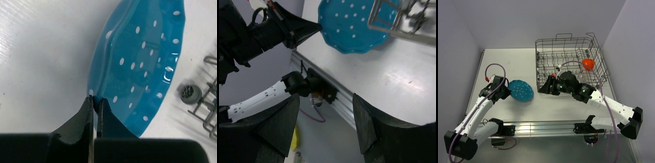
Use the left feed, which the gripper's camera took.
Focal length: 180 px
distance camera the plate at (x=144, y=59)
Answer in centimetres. Roughly 25 cm.
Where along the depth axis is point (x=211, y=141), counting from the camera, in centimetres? The depth is 44 cm.
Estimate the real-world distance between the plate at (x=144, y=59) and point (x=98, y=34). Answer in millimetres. About 71 mm.
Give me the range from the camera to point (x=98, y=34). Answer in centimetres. Looks like 24 cm.
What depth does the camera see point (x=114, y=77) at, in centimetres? I'd say 22 cm.
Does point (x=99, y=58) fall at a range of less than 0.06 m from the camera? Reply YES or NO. NO
